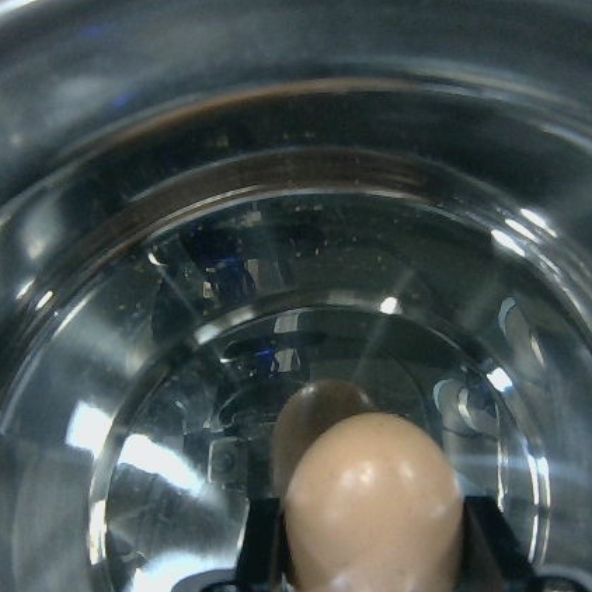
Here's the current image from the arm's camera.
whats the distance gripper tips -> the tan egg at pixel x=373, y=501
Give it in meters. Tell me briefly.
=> Measured at the fingertips, my distance to the tan egg at pixel x=373, y=501 is 0.030 meters.
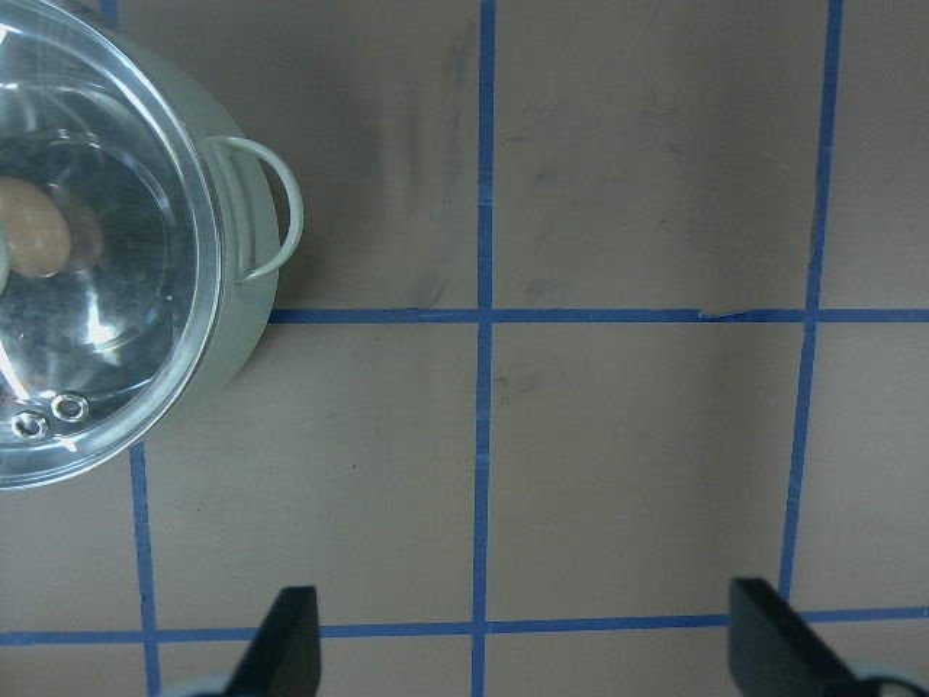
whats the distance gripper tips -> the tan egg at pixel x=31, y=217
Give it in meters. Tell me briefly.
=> Measured at the fingertips, my distance to the tan egg at pixel x=31, y=217 is 0.347 meters.
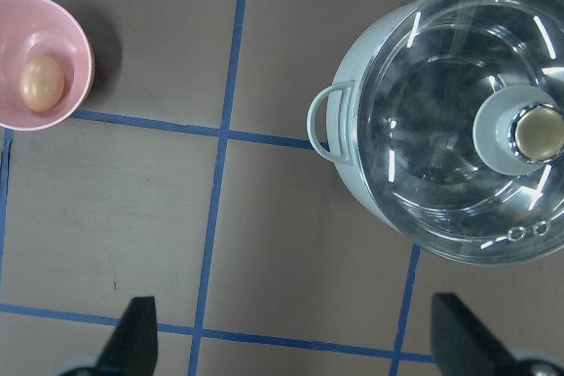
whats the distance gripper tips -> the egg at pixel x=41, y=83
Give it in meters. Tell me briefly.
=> Measured at the fingertips, my distance to the egg at pixel x=41, y=83 is 0.412 meters.
